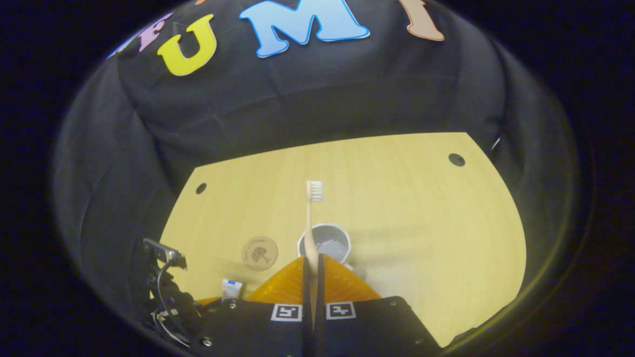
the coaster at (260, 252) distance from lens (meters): 0.355
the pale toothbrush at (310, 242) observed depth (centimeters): 16.0
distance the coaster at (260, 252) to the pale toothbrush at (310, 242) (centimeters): 26.4
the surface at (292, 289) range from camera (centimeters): 8.7
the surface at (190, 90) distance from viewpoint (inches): 18.6
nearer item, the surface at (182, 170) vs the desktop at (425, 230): desktop at (425, 230)
